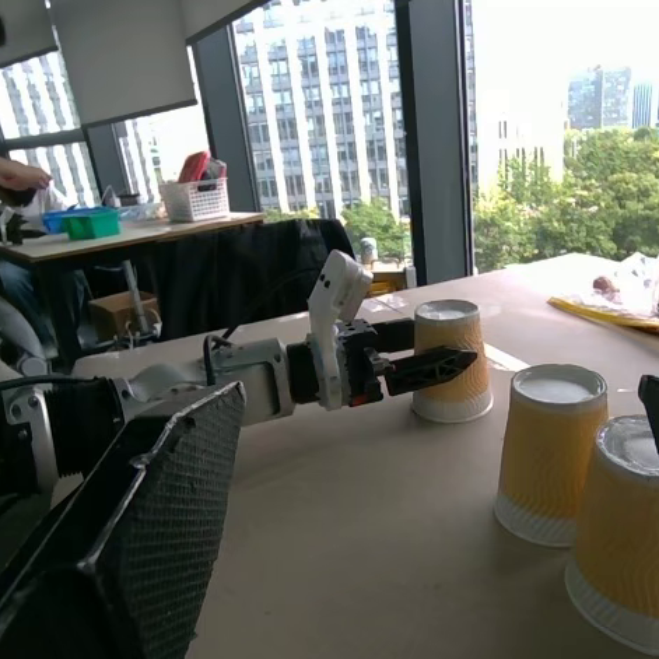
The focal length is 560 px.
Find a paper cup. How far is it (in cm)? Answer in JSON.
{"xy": [557, 399], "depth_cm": 29.7}
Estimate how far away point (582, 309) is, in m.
0.675
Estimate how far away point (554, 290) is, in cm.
77.2
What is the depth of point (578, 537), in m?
0.268
